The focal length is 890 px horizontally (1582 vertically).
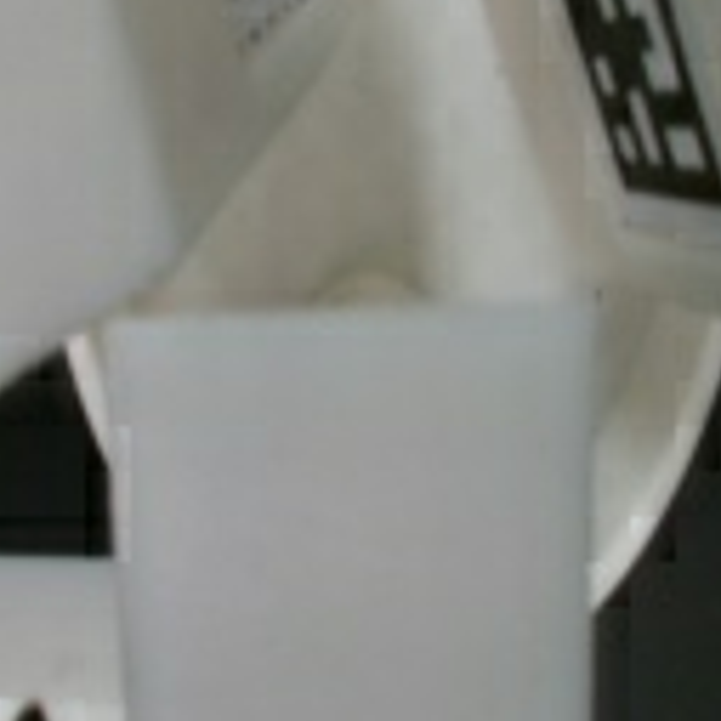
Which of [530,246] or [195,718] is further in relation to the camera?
[530,246]

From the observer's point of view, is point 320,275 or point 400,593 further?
point 320,275

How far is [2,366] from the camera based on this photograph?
65 millimetres

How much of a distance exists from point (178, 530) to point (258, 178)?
89mm

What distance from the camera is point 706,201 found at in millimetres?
87

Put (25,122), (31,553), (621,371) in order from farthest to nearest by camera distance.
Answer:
(31,553)
(621,371)
(25,122)

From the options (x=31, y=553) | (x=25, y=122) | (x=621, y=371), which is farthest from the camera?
(x=31, y=553)

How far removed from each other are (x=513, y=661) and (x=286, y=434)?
0.019 metres

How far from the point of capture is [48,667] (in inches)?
5.71

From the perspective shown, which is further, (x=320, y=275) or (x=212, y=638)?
(x=320, y=275)

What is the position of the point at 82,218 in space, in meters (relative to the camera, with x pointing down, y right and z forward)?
(-0.006, -0.020, 0.064)

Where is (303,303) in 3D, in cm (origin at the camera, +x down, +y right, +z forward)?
(-0.6, -1.0, 15.5)

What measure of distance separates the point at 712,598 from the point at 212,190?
0.128m

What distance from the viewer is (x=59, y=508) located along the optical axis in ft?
0.545

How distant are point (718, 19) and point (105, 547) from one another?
0.413ft

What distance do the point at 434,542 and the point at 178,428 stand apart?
1.9 cm

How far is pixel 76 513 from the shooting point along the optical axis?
166mm

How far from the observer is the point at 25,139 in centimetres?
6.3

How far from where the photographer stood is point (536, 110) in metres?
0.120

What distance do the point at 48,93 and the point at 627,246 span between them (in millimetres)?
71

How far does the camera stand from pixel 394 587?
0.066 meters

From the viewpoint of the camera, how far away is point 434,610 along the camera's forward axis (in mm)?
66

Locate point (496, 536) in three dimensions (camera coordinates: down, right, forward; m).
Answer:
(0.007, 0.010, 0.065)
